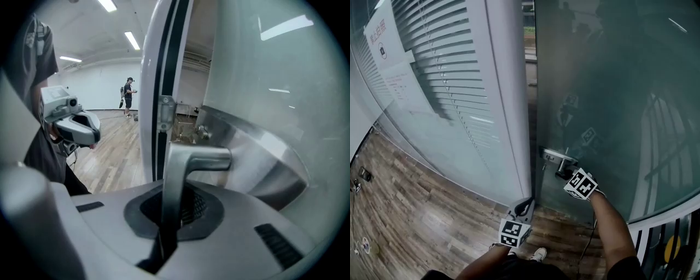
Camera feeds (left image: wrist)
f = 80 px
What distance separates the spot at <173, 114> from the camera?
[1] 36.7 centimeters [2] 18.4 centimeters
[2]
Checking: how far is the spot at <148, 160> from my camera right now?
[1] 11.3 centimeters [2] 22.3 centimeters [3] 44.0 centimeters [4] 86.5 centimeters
[2]
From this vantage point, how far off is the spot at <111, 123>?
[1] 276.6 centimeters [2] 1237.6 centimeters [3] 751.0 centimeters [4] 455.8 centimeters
[1]
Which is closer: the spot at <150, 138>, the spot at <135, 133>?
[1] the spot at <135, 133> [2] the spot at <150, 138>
[2]
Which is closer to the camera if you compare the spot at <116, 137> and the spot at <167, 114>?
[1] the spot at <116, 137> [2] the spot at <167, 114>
[2]
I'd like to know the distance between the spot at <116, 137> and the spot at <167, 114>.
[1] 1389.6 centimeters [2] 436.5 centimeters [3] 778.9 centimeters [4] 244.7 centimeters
[4]
